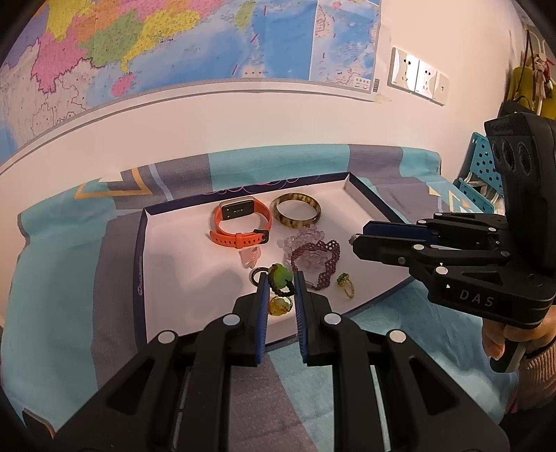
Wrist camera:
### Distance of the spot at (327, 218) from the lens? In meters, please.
0.274 m

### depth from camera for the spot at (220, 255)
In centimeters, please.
21.6 cm

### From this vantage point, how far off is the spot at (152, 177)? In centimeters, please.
27.1 cm

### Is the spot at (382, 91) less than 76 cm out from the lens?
yep

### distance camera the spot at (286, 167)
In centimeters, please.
34.5 cm

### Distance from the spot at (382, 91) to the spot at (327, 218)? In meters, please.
0.294 m

